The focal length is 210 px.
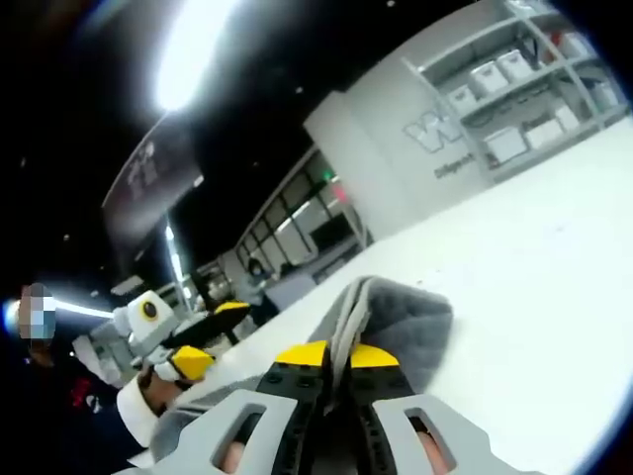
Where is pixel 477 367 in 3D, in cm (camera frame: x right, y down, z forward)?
(10.7, 8.8, 10.5)

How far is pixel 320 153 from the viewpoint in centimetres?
352.9

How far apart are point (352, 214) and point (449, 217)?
2.16m

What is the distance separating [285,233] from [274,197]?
86.2cm

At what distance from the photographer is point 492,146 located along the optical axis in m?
1.35

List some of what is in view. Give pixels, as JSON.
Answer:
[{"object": "towel", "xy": [401, 319]}]

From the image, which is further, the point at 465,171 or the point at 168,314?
the point at 465,171

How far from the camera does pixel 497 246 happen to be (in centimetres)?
24.2

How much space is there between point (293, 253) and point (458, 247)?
466.3 centimetres

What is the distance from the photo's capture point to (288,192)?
14.093 ft

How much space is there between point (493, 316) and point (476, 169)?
2.45m

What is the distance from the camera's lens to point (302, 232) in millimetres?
4470

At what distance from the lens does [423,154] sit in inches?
85.08

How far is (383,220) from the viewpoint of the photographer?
8.580 feet

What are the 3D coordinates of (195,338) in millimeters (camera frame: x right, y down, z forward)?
(-178, 123, 217)

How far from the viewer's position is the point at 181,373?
0.14 meters

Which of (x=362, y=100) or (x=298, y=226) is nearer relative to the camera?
(x=362, y=100)

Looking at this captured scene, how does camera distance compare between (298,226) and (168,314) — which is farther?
(298,226)
